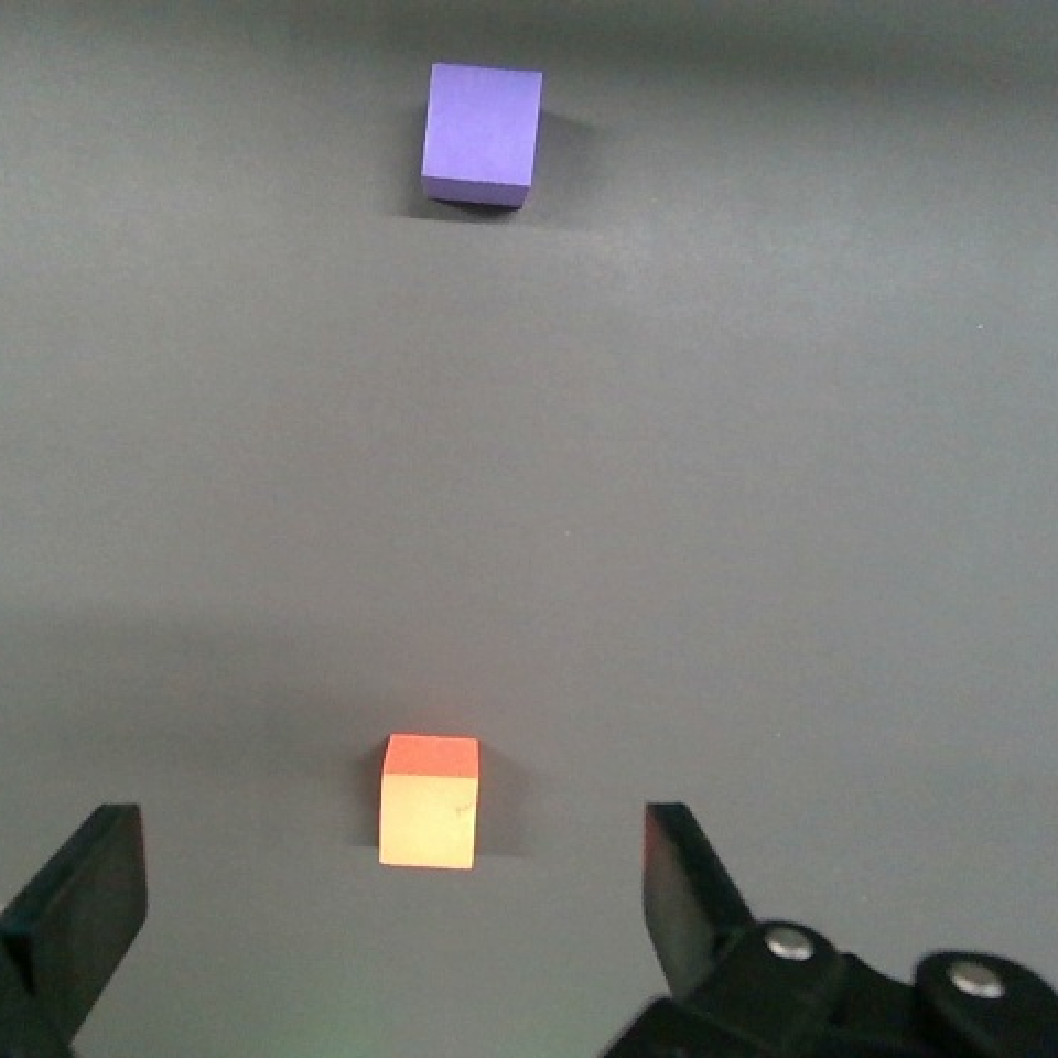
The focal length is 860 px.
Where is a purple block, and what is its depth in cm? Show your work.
Position in the image: (483, 111)
Edge pixels: (425, 129), (535, 140)
Size in the image = sqrt((535 - 425)**2 + (140 - 129)**2) = 111 px
Real size ~ 6.0 cm
Distance from the camera = focal length * real size / size in the image = 860 * 6.0 / 111 = 46.5 cm
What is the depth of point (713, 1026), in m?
0.085
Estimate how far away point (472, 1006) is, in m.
0.624
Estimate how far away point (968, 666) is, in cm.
56.6
